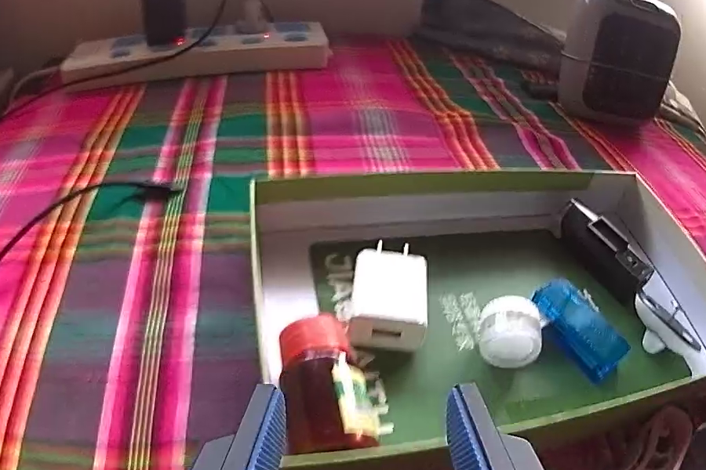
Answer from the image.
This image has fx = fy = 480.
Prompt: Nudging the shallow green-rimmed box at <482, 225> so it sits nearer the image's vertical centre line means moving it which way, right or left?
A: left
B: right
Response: A

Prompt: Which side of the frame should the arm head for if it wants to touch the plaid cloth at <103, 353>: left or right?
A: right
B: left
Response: B

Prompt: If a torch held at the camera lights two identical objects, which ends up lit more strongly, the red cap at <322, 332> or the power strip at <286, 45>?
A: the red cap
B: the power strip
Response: A

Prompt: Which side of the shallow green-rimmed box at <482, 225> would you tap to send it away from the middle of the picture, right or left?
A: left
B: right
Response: A

